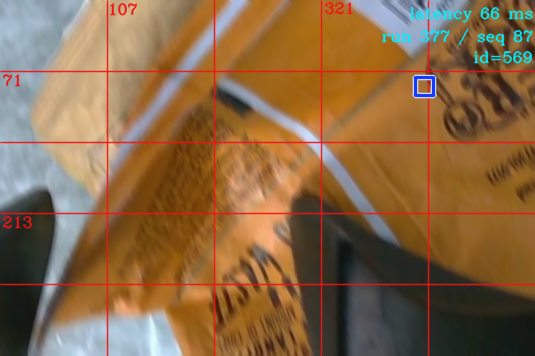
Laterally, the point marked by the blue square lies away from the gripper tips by 5.5 cm to the right.
